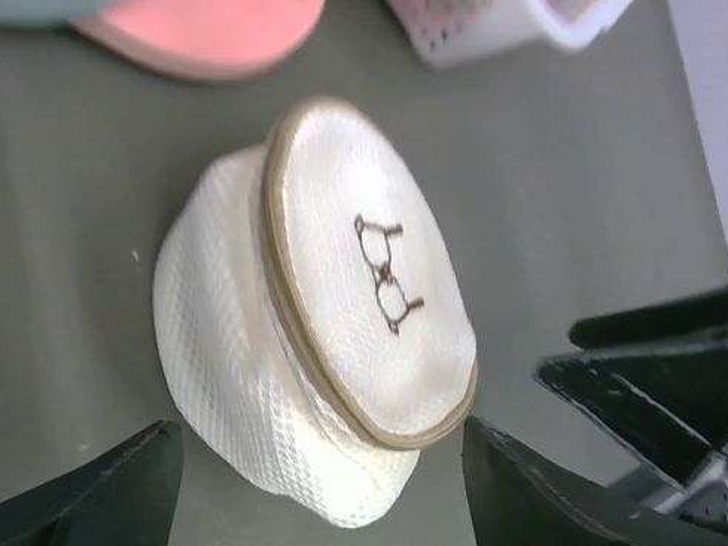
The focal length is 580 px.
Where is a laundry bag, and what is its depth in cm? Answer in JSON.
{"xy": [316, 341], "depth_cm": 20.8}
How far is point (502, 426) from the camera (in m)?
0.40
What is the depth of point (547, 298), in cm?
44.8
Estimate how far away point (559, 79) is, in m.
0.50
